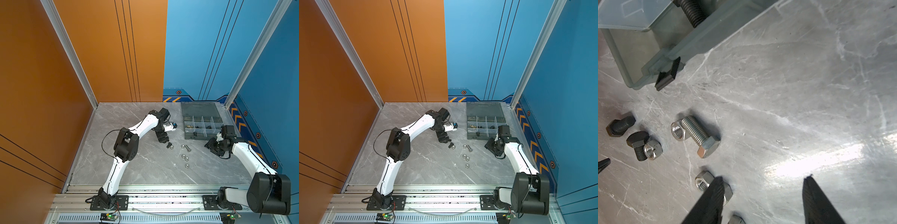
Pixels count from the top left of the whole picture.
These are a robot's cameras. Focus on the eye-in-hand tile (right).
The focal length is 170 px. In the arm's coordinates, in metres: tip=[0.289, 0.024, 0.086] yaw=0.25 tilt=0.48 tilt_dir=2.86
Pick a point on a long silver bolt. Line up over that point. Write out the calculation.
Long silver bolt: pixel (697, 135)
Spot straight below the gripper: (797, 128)
Gap right in the image ≈ -0.112 m
Gap up in the image ≈ -0.023 m
Image right, in the arm's axes = (cos(yaw), sin(yaw)) = (cos(0.25), sin(0.25)) = (0.969, 0.247)
Image up, in the arm's axes = (-sin(yaw), cos(yaw)) = (-0.247, 0.969)
Move = gap right * image right + gap up * image up = -0.112 * (0.969, 0.247) + (-0.023) * (-0.247, 0.969) = (-0.103, -0.050) m
New position = tip + move = (0.289, 0.024) + (-0.103, -0.050) = (0.186, -0.026) m
Distance to move = sqrt((-0.103)^2 + (-0.050)^2) = 0.114 m
Lined up already (within 0.02 m)? 0.114 >= 0.02, so no
